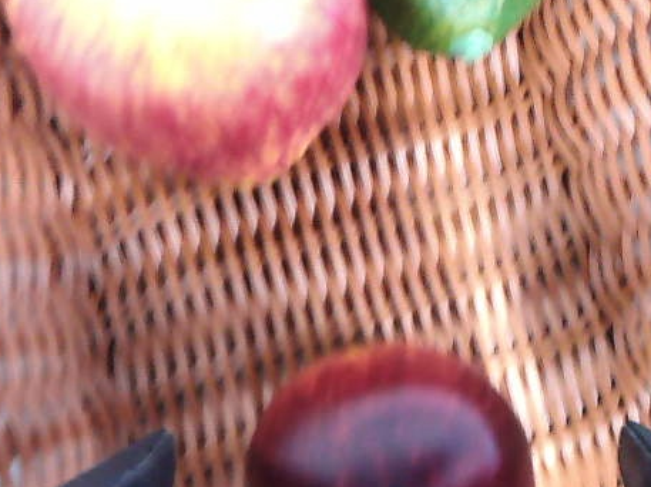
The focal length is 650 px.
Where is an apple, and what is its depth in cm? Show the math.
Pixel: (200, 59)
Opposite edges: (29, 62), (361, 62)
Size in pixels = 361 - 29 = 332 px
Physical size ≈ 6.2 cm
Depth = focal length × physical size / size in pixels = 650 × 6.2 / 332 = 12.1 cm
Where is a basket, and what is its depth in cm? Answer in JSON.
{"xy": [596, 210], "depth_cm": 17.2}
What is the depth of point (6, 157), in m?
0.157
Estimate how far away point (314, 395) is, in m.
0.124
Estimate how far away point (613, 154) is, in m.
0.163
